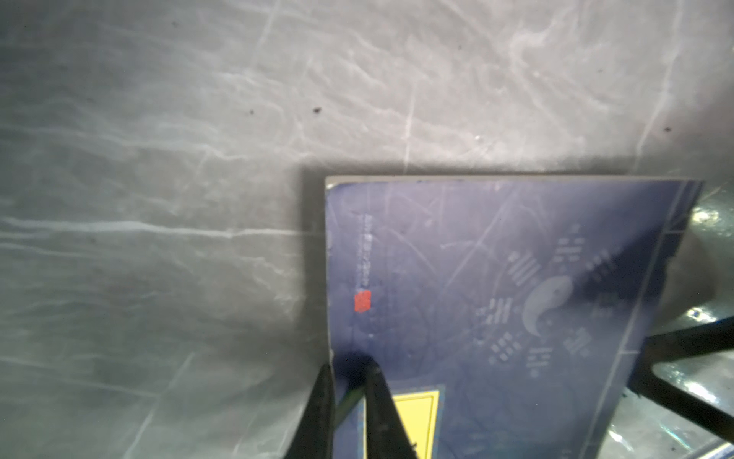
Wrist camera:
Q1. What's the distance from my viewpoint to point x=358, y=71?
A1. I'd say 0.063 m.

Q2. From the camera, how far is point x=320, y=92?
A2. The depth is 0.063 m.

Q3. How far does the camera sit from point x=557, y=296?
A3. 0.084 m or so.

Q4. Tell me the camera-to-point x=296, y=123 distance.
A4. 0.064 m, roughly.

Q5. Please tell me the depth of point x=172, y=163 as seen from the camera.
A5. Somewhere near 0.061 m.

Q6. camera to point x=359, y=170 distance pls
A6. About 0.070 m.

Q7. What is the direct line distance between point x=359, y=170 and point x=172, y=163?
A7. Close to 0.046 m.

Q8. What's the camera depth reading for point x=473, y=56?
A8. Its depth is about 0.066 m.

